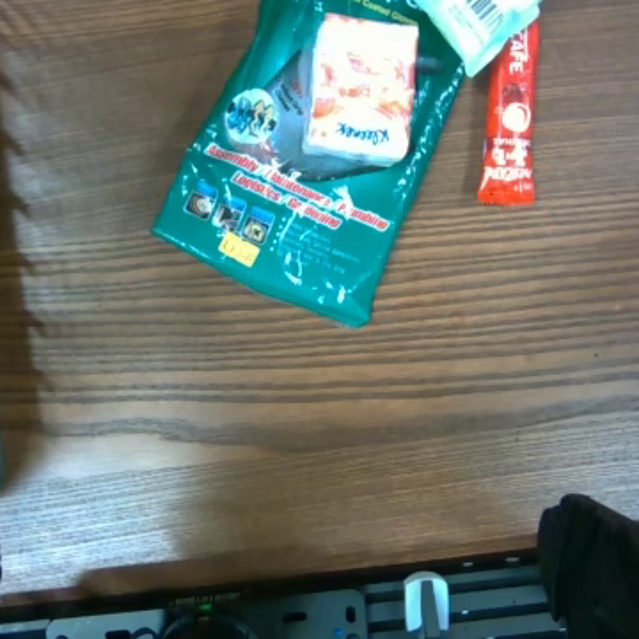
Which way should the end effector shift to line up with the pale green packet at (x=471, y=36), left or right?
Right
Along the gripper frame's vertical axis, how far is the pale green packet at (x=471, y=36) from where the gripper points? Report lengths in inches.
2.9 in up
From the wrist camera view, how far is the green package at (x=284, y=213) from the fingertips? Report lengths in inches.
10.1 in
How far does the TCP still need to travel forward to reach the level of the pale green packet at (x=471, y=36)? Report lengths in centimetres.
28.0 cm
